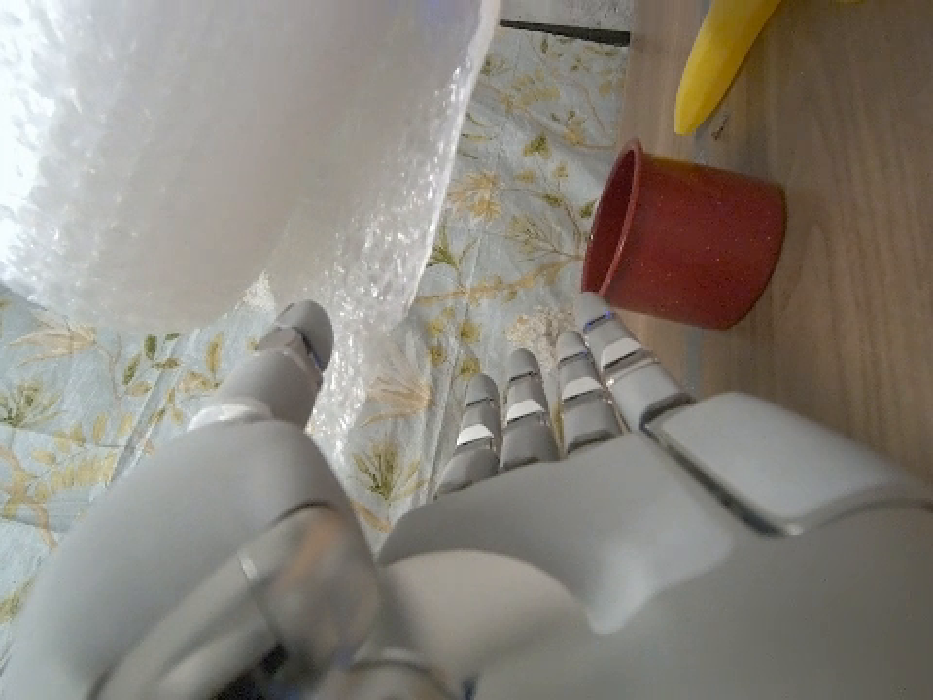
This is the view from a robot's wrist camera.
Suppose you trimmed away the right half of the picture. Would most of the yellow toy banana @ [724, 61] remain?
no

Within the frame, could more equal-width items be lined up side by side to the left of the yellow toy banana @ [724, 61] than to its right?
yes

